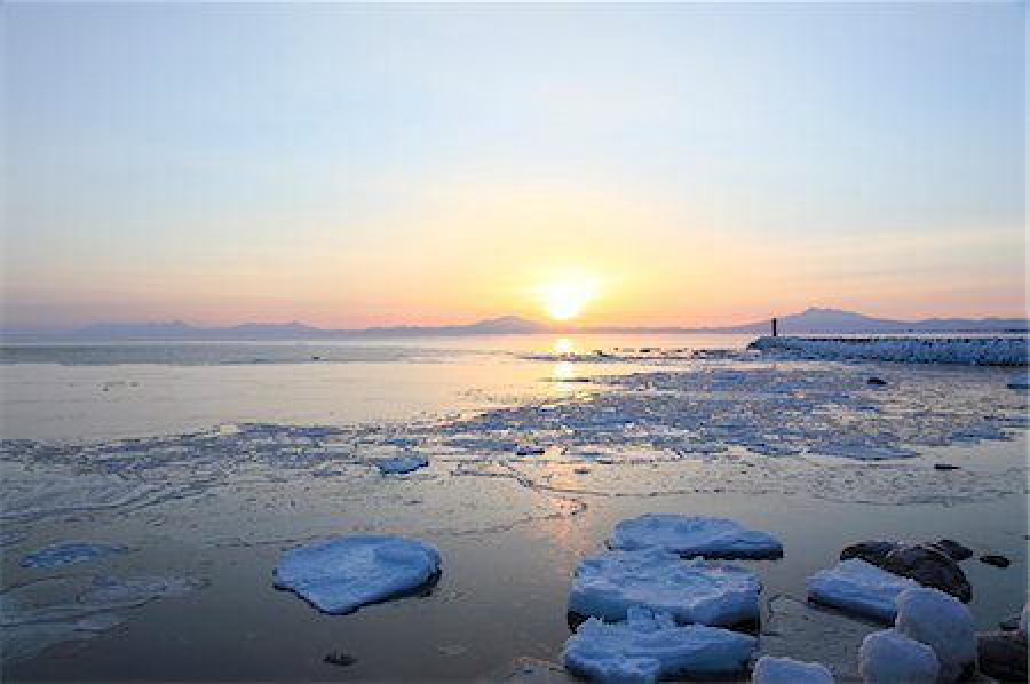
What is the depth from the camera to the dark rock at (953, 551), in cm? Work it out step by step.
Opposite edges: (937, 540), (970, 558)
Physical size parallel to the image plane: about 29.7 cm
Size in pixels = sqrt((970 - 937)^2 + (558 - 540)^2) = 38 px
Focal length: about 740 px
Depth = focal length * physical size / size in pixels = 740 * 29.7 / 38 = 578.4 cm
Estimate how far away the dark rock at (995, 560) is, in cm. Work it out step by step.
Opposite edges: (979, 557), (1011, 564)
Physical size parallel to the image plane: about 25.4 cm
Size in pixels = sqrt((1011 - 979)^2 + (564 - 557)^2) = 33 px
Depth = focal length * physical size / size in pixels = 740 * 25.4 / 33 = 569.6 cm
